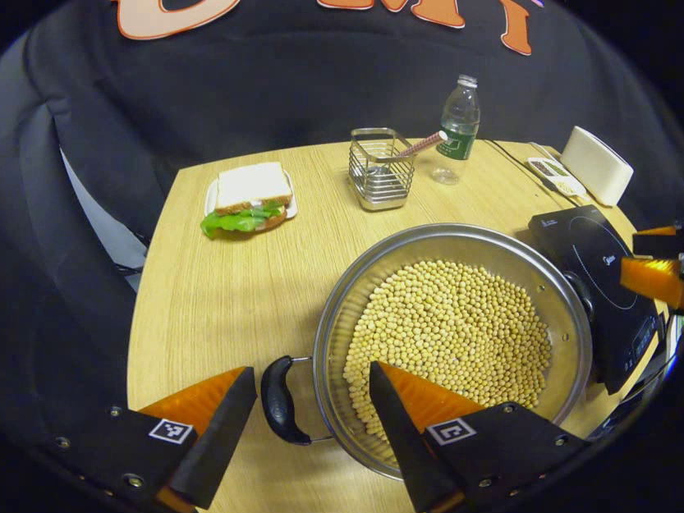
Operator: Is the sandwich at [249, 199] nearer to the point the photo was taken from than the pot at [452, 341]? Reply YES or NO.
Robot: NO.
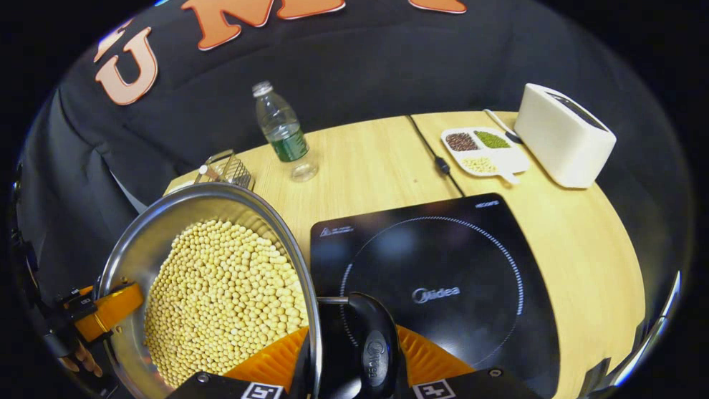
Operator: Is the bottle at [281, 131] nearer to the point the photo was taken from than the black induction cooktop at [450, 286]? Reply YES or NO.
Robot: NO.
